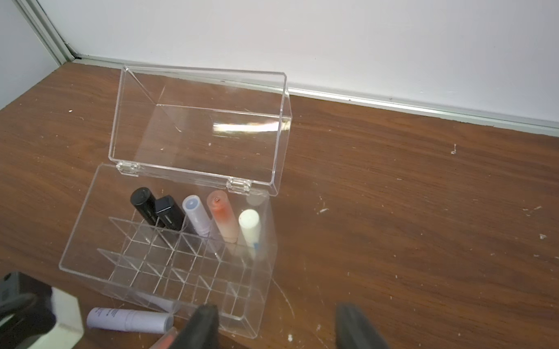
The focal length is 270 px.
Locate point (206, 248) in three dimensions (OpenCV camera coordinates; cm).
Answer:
(-8.2, 7.7, 30.6)

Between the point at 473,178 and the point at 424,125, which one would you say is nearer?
the point at 473,178

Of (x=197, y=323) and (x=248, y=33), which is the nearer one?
(x=197, y=323)

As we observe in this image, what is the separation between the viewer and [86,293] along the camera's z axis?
0.981 feet

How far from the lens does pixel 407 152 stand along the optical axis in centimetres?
39.8

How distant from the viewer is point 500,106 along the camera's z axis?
41.1cm

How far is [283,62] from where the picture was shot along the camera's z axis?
18.72 inches

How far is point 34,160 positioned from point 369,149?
545 mm

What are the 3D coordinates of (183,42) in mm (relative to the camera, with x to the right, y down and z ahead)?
(-187, -241, 511)

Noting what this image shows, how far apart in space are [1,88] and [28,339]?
0.659 metres

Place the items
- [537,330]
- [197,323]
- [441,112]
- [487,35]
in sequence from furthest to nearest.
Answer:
[441,112] → [487,35] → [537,330] → [197,323]

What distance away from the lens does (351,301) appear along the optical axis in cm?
28.5

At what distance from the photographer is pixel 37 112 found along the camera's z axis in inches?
20.40

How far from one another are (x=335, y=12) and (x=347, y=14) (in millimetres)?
17

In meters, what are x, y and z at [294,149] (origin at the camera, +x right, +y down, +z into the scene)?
(0.022, -0.036, 0.412)

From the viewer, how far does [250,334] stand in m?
0.265

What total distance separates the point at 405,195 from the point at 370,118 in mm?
138

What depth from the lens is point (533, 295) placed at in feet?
0.928

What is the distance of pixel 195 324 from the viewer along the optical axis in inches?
3.09

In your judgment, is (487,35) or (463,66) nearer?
(487,35)

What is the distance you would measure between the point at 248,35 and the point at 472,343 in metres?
0.472

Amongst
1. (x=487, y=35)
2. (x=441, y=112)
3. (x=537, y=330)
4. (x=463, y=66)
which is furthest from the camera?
(x=441, y=112)

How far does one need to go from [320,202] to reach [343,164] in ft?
0.229
